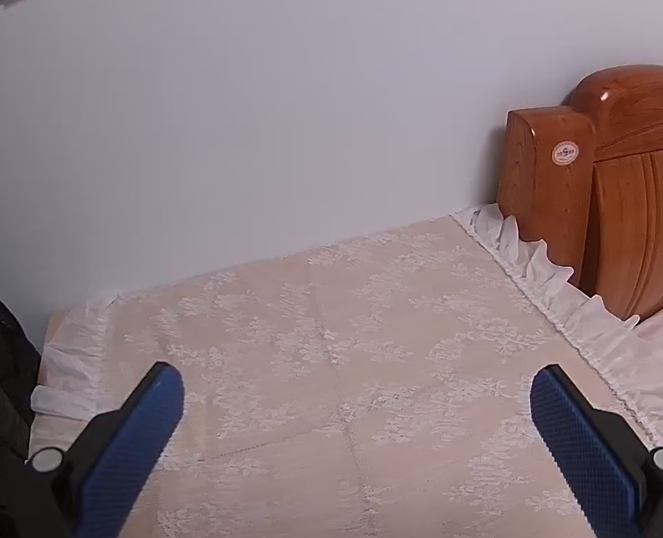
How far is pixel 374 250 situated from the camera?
0.639 meters

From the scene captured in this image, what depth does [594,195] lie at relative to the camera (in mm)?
608

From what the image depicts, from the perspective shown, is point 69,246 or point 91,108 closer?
point 91,108

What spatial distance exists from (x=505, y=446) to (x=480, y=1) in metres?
0.573

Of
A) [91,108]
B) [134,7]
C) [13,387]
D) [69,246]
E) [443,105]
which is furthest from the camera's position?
[443,105]

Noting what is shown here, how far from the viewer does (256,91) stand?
49.9cm

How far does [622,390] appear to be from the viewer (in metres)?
0.386

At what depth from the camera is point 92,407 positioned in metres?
0.433

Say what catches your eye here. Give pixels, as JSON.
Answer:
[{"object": "pink lace cloth", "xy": [336, 360]}]

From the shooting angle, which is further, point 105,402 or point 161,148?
point 161,148

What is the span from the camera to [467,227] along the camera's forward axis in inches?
26.25

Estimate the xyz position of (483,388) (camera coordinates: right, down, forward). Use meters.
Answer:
(0.162, 0.130, 0.430)

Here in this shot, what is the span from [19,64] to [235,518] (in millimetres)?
555

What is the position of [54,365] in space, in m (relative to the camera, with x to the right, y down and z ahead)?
(-0.365, 0.129, 0.470)

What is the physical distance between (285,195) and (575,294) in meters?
0.426

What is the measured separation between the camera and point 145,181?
1.702 ft

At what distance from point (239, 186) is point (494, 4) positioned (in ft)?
1.491

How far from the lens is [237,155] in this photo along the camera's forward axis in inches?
21.26
